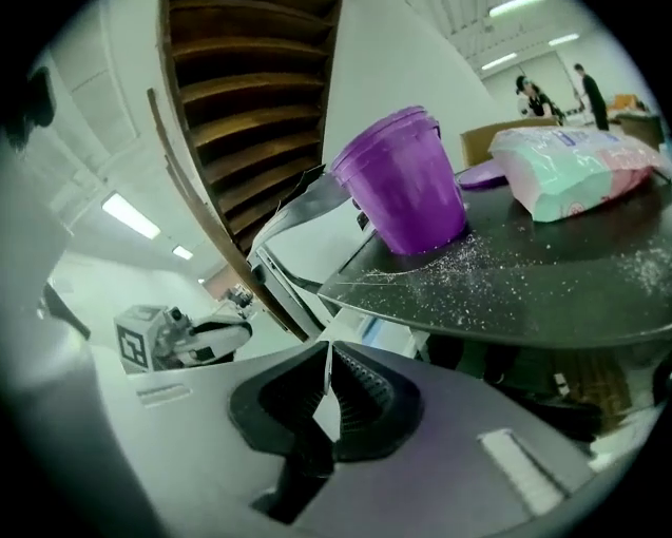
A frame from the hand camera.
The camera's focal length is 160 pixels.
- distance between point 421,215 and the bucket seen at 405,185: 4 centimeters
- nearest pick (point 208,155, point 392,204): point 392,204
- the bucket seen at 405,185 camera depth: 16 centimeters
- point 418,193 depth (from camera): 16 centimeters
- point 221,306 depth value: 366 centimeters
- depth of point 421,215: 17 centimeters
- est. distance point 337,302 to point 221,306: 469 centimeters
- point 238,215 compared to point 337,302, nearer: point 337,302
